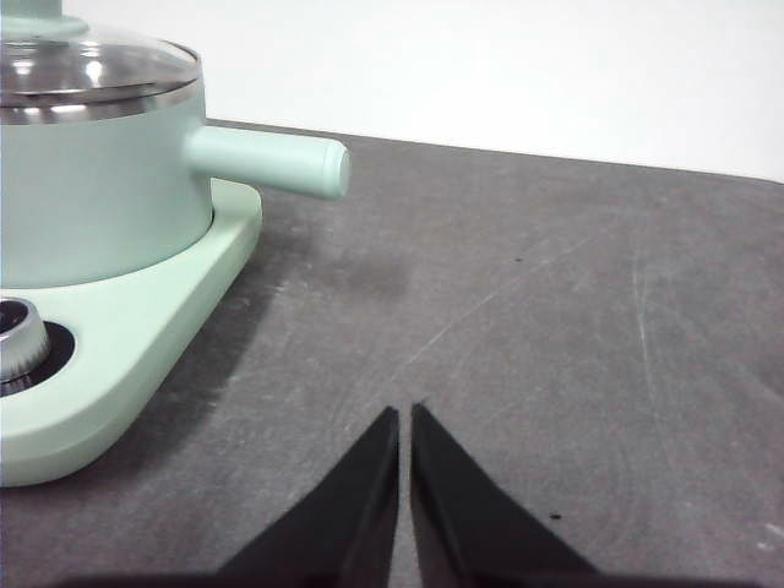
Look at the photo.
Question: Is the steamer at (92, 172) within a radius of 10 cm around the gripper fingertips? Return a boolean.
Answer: False

